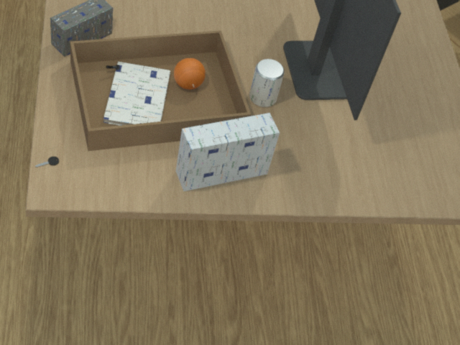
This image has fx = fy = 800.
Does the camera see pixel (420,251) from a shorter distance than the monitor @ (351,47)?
nope
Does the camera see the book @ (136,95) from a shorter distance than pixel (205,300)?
yep
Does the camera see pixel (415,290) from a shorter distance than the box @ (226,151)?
nope
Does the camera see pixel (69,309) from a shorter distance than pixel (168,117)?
nope
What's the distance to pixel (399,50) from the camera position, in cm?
230 cm
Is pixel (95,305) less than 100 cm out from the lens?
nope
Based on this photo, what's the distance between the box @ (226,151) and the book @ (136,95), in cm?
34 cm
